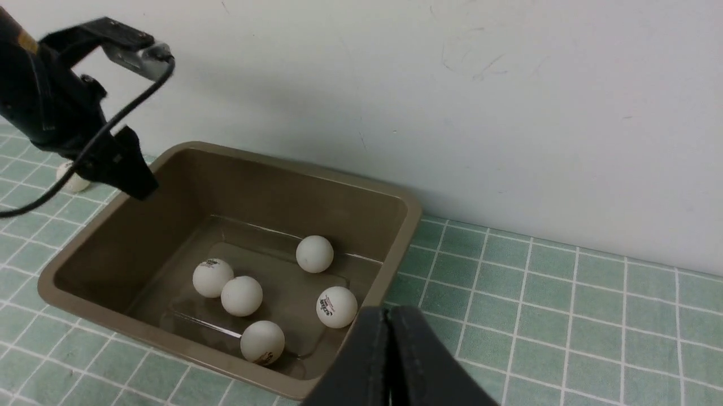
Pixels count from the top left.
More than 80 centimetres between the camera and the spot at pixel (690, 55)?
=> No
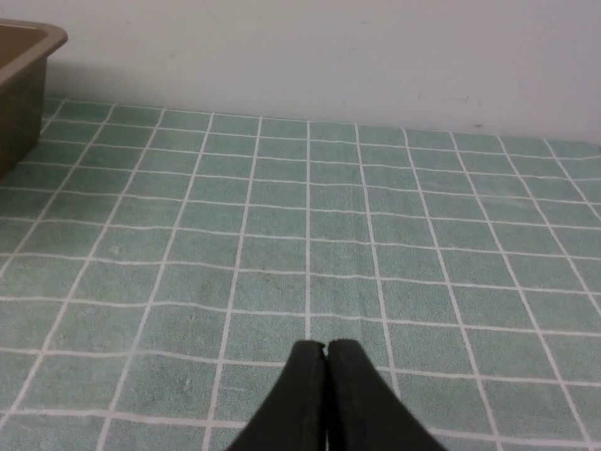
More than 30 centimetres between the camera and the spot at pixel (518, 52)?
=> Yes
